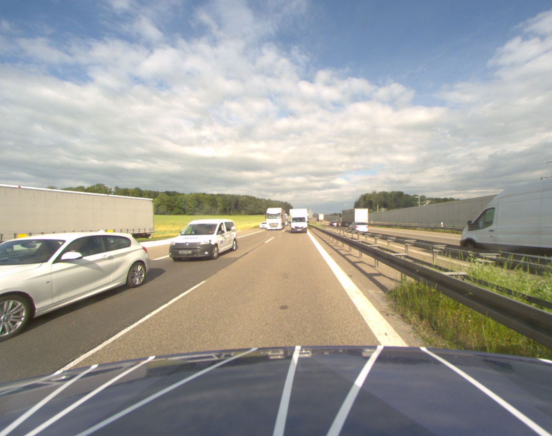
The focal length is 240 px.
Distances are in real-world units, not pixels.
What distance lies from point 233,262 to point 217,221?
9.25 feet

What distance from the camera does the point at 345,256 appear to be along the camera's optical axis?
10.6 meters

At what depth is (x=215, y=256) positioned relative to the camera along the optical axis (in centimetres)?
1066

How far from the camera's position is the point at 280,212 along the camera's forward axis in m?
42.6

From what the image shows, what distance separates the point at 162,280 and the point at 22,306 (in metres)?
3.86

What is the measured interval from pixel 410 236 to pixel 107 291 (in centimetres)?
2389

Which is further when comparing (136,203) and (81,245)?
(136,203)

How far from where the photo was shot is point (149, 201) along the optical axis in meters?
23.8

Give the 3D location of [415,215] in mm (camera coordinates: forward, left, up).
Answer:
(48280, -29468, 495)

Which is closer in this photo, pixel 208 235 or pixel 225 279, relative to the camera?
pixel 225 279

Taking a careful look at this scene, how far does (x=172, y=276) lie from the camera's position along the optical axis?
26.8 ft

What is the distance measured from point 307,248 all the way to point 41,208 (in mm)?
16464

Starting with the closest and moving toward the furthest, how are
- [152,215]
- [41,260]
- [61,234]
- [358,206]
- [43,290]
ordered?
[43,290] < [41,260] < [61,234] < [152,215] < [358,206]

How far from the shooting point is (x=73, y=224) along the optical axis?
18.0m

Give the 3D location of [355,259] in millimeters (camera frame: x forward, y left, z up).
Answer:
(9794, -3350, -1722)

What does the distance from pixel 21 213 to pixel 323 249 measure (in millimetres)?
17516

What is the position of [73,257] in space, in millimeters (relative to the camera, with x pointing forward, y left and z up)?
(5177, 3931, -789)

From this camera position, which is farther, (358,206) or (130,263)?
(358,206)

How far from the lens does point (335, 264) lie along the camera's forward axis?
8.81 metres

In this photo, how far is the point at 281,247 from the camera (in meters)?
15.6

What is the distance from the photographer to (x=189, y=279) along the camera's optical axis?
7.59 meters

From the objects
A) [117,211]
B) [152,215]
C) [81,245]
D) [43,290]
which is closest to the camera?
[43,290]

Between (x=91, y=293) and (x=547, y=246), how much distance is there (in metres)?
10.9
